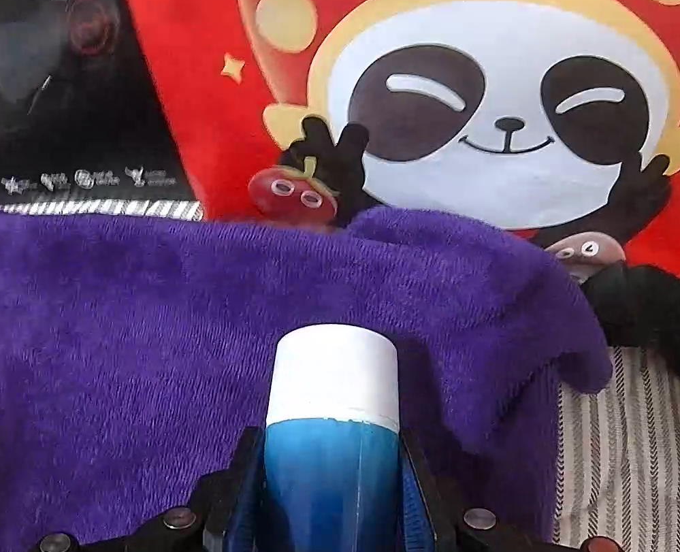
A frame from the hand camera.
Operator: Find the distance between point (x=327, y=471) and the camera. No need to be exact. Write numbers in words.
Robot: eighty-six millimetres
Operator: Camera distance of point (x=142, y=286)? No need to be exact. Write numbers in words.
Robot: one hundred forty-three millimetres
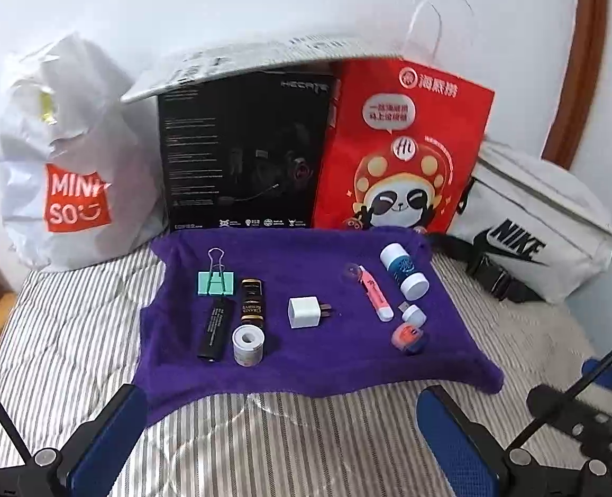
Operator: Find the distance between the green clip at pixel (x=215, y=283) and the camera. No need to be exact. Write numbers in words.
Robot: three hundred sixty-five millimetres
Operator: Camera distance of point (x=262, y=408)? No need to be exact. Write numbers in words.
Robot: two hundred seventy-one millimetres
